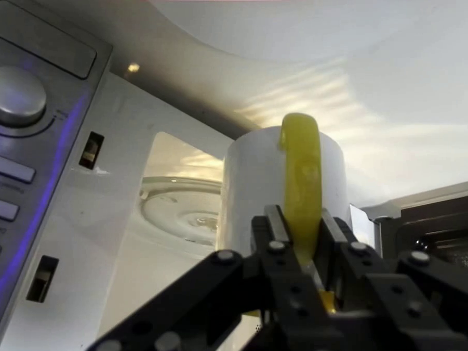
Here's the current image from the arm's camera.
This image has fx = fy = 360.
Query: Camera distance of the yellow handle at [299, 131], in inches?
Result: 6.7
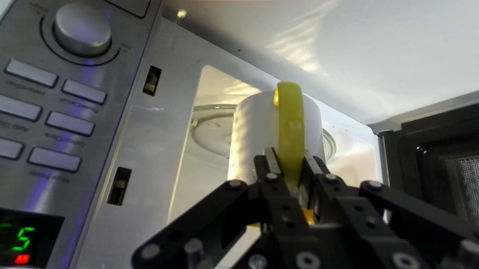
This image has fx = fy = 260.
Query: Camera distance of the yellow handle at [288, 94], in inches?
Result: 6.7
